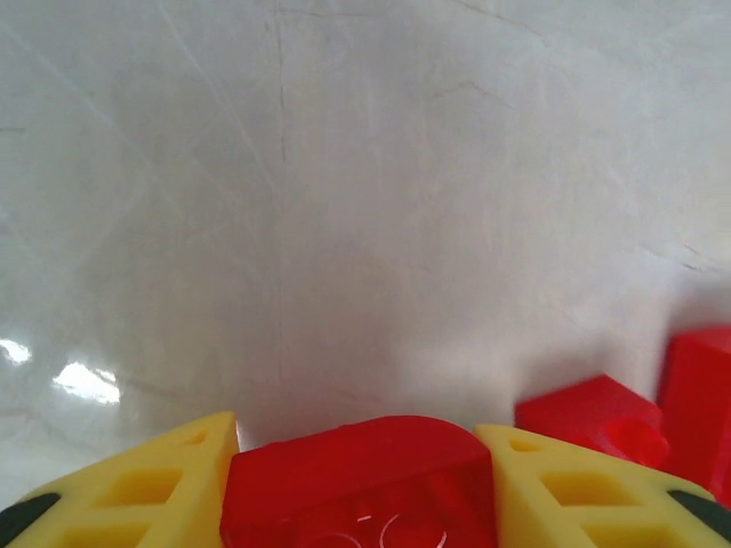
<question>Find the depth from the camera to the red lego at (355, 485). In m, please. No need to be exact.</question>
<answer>0.07</answer>
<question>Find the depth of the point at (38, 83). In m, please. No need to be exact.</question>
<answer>0.07</answer>
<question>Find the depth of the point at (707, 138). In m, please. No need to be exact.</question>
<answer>0.12</answer>
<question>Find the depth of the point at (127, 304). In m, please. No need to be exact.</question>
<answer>0.09</answer>
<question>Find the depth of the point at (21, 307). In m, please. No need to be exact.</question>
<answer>0.08</answer>
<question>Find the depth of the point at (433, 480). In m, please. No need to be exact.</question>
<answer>0.07</answer>
